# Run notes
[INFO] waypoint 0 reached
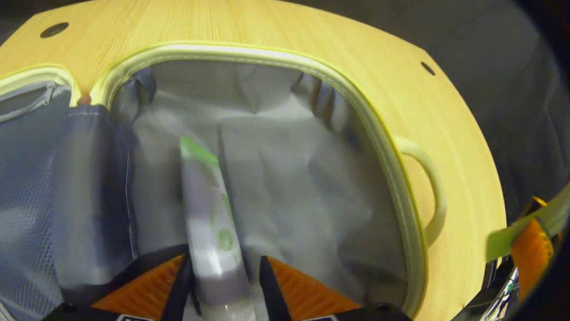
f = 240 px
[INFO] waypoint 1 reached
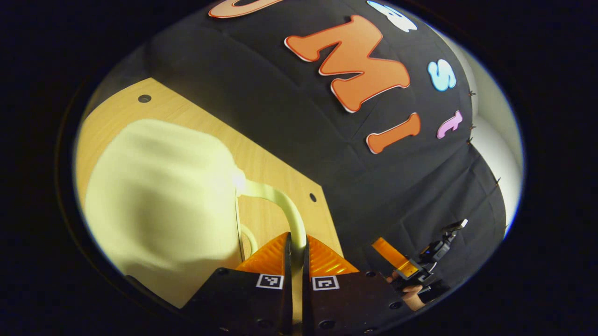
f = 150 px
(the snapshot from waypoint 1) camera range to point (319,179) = 82.2cm
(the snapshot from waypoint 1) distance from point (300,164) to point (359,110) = 43.8cm
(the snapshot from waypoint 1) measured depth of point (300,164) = 78.3cm
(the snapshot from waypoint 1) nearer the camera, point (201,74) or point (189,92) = Point (201,74)
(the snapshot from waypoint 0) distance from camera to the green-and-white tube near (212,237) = 12.5cm
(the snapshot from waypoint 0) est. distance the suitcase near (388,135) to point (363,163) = 3.7cm
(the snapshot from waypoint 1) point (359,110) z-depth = 45.6cm
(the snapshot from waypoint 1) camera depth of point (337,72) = 33.9cm
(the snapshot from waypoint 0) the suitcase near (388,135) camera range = 17.7cm
